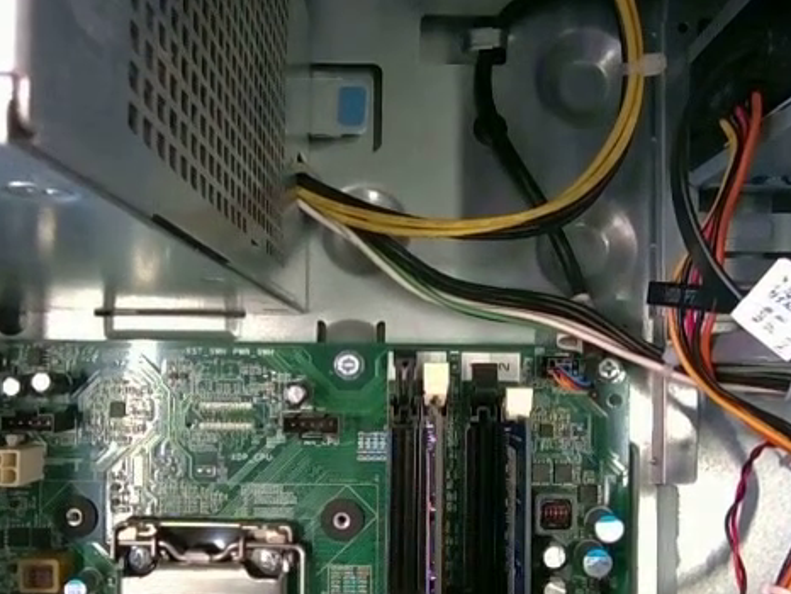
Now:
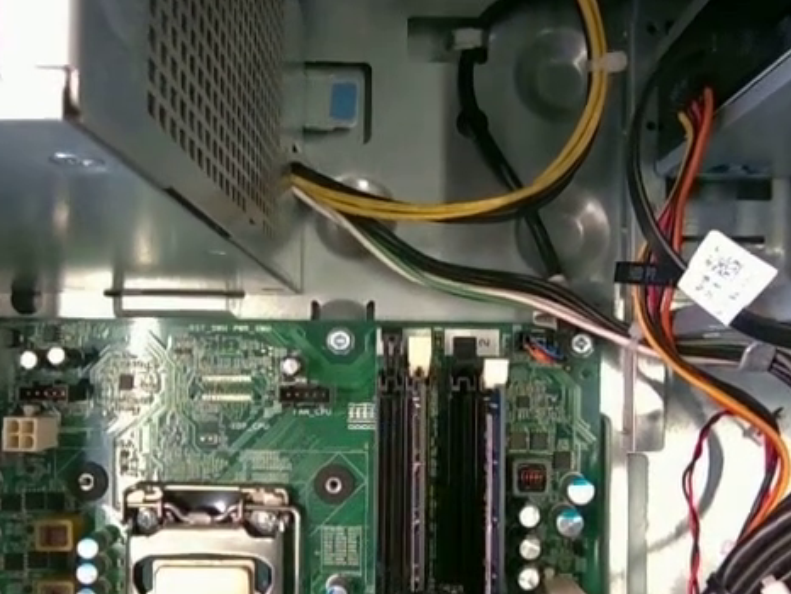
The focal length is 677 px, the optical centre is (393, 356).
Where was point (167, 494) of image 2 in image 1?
[161, 531]
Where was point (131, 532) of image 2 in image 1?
[123, 572]
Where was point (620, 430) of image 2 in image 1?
[649, 459]
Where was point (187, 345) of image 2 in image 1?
[183, 369]
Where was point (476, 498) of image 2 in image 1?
[496, 535]
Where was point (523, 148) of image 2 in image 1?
[546, 157]
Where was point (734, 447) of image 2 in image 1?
[770, 477]
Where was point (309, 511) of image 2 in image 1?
[315, 549]
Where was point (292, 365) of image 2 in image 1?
[297, 392]
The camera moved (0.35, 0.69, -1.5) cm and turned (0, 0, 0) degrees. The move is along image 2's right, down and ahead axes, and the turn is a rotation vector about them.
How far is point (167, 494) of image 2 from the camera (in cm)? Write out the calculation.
Match in image 1: (161, 531)
Lens distortion: small
Without the rotation = (161, 531) rotated by (0, 0, 0) degrees = (161, 531)
Parallax in y = 531 - 494 = 37 px
Pixels from centre = 531 - 356 = 175 px
Depth = (focal length * move down - pixels from centre * move ahead) / parallax = (677 * 0.69 - 175 * (-1.5)) / 37 = (467.13 - (-262.5)) / 37 = 729.63 / 37 = 19.7 cm
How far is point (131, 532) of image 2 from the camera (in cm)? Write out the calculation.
Match in image 1: (123, 572)
Lens distortion: small
Without the rotation = (123, 572) rotated by (0, 0, 0) degrees = (123, 572)
Parallax in y = 572 - 532 = 40 px
Pixels from centre = 572 - 356 = 216 px
Depth = (focal length * move down - pixels from centre * move ahead) / parallax = (677 * 0.69 - 216 * (-1.5)) / 40 = (467.13 - (-324)) / 40 = 791.13 / 40 = 19.8 cm
